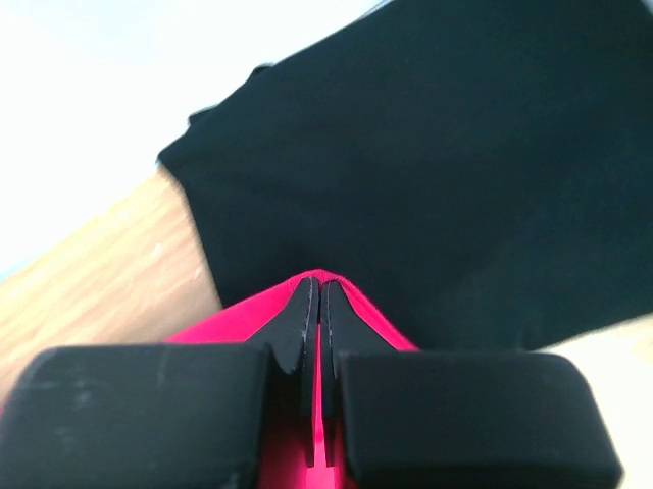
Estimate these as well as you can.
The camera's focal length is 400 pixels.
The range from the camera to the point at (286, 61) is 25 centimeters.
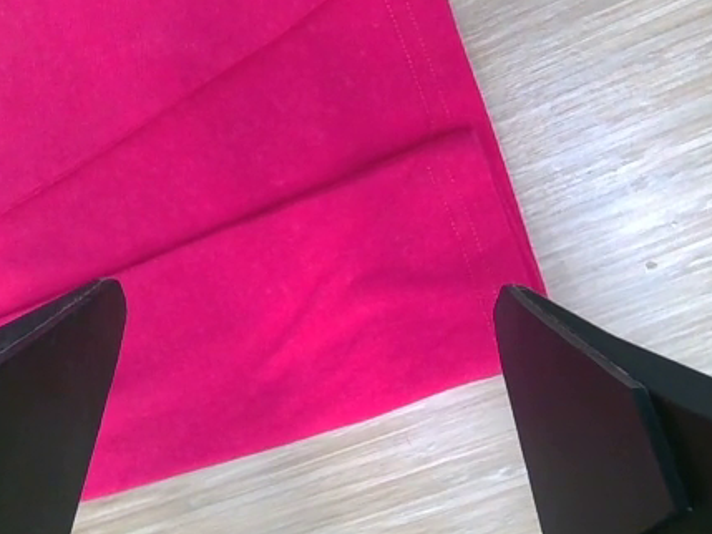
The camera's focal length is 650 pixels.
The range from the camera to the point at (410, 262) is 27 centimeters.
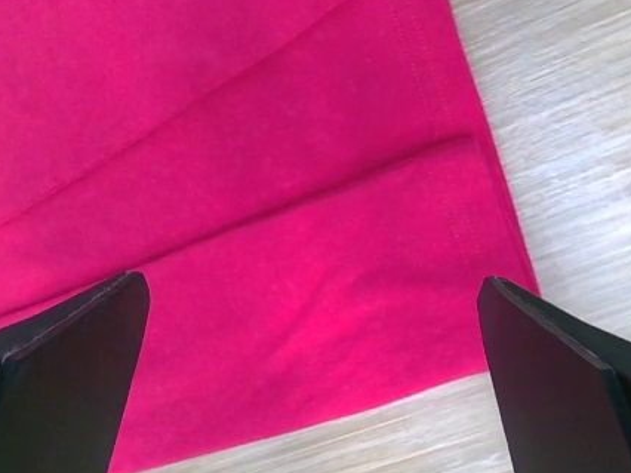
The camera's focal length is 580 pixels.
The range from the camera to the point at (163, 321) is 28 centimeters.
